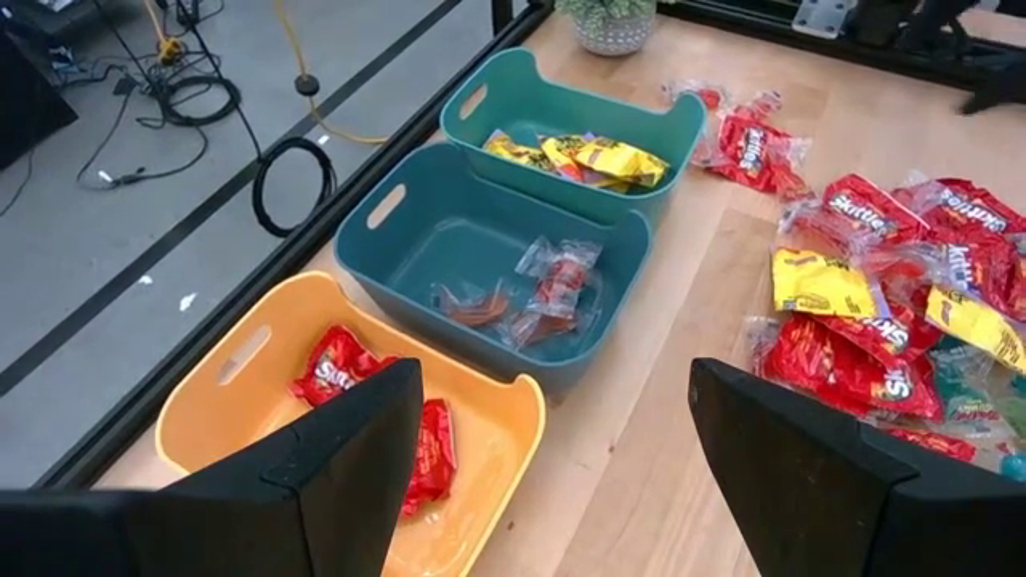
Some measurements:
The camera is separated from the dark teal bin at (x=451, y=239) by 45.9 cm.
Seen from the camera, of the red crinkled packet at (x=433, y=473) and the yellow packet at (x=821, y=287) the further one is the yellow packet.
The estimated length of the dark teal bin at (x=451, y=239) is 21.2 cm.
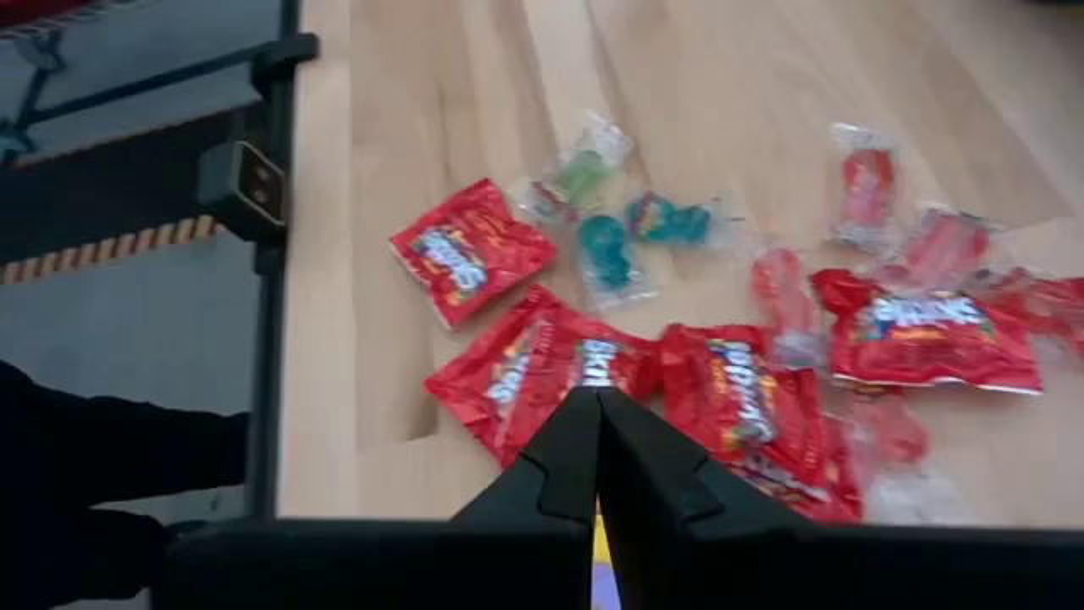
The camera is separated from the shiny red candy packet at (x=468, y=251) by 31.1 cm.
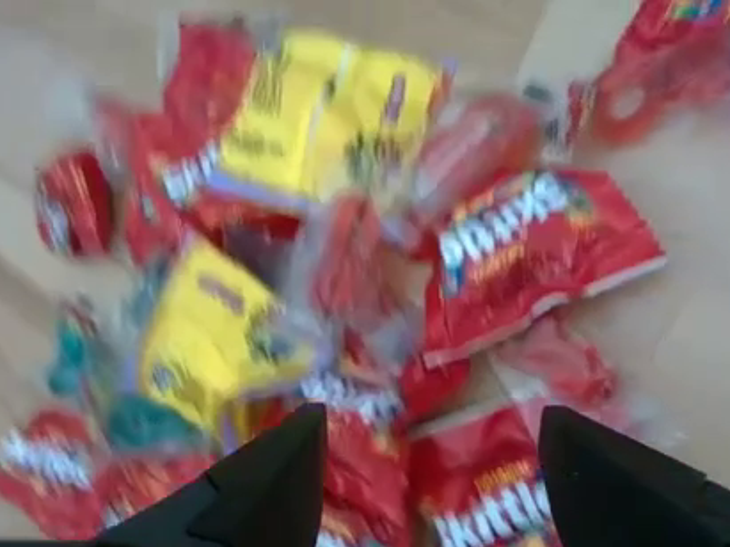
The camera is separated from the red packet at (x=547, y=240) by 18.8 cm.
